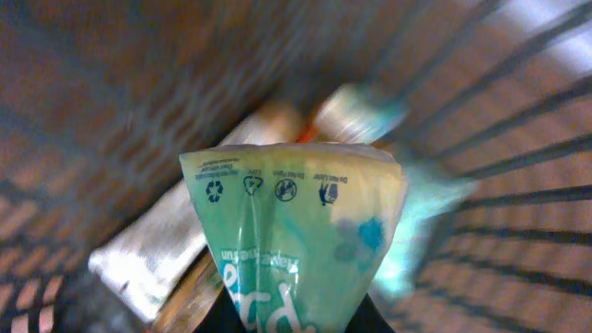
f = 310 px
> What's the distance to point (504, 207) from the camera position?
9.9 in
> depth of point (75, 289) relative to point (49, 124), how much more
4.8 in
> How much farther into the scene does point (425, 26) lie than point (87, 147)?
1.9 in
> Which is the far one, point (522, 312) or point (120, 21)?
Point (522, 312)
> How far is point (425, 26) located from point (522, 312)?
8.0 in
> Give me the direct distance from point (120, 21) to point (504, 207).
11.6 in
